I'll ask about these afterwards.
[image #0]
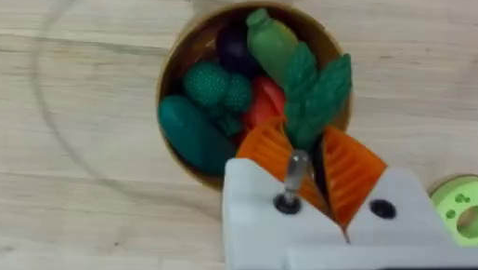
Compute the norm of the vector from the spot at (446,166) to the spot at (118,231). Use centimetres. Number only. 36.1
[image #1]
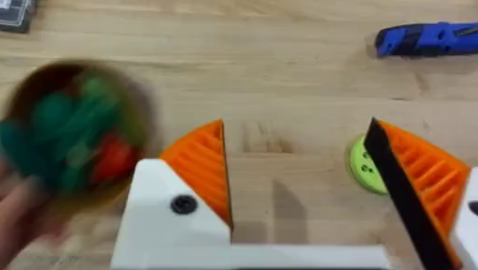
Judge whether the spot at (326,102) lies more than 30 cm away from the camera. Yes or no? Yes
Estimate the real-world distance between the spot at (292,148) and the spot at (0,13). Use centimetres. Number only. 49.3
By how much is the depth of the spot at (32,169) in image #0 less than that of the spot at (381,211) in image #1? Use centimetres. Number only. 21.2
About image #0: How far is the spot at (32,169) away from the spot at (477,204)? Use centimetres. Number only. 46.4
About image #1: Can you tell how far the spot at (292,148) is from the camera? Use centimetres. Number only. 53.8
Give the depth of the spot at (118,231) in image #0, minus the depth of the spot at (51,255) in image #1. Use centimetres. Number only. -10.6
